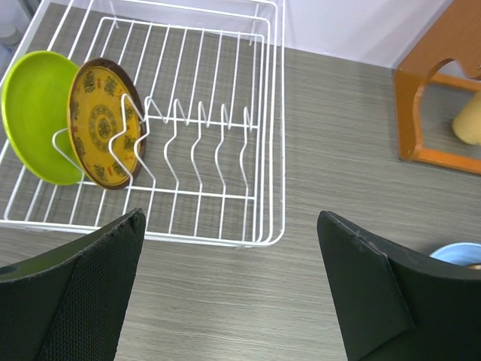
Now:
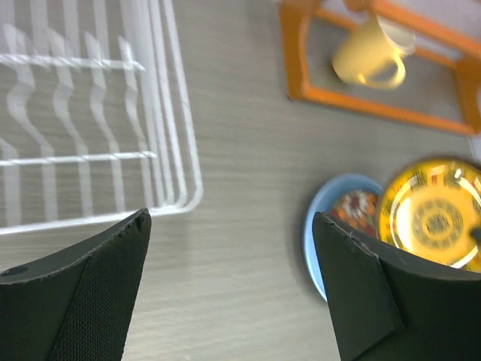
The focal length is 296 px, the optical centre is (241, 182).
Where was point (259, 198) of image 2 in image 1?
hidden
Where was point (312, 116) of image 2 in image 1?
[427, 177]
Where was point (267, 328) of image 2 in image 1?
out of view
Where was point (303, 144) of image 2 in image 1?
[415, 204]
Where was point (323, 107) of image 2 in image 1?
[441, 169]
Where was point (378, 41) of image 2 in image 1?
out of view
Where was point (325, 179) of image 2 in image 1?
[440, 244]
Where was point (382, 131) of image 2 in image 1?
out of view
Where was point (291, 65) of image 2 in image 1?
[405, 128]
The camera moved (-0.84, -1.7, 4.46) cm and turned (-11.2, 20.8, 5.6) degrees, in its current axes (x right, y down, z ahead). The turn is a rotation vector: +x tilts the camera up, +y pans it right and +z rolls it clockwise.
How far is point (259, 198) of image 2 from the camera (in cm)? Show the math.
Same point in image 1: hidden, so can't triangulate
Depth by eye ≈ 39.0 cm
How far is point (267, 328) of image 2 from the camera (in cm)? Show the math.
Same point in image 1: out of view, so can't triangulate
Depth by eye ≈ 35.1 cm
